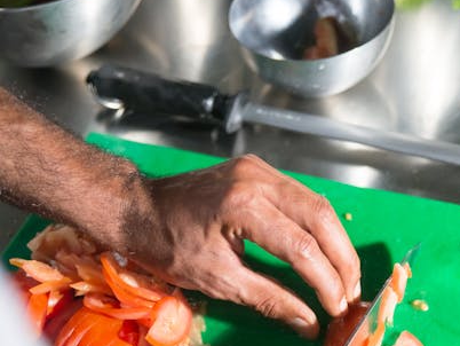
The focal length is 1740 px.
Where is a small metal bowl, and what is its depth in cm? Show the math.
Pixel: (295, 17)
Edge pixels: (232, 33), (393, 16)
Size in the image = √((393 - 232)² + (33 - 16)²) = 162 px
Actual size ≈ 13.4 cm
Distance from the camera = focal length × actual size / size in the image = 1740 × 13.4 / 162 = 143.9 cm
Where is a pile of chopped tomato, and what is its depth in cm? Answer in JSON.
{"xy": [106, 309], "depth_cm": 124.4}
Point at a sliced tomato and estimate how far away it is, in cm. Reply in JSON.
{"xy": [96, 344], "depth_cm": 123.4}
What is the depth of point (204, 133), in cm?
141.5
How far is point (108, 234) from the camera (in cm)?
126.6
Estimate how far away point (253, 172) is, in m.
1.233
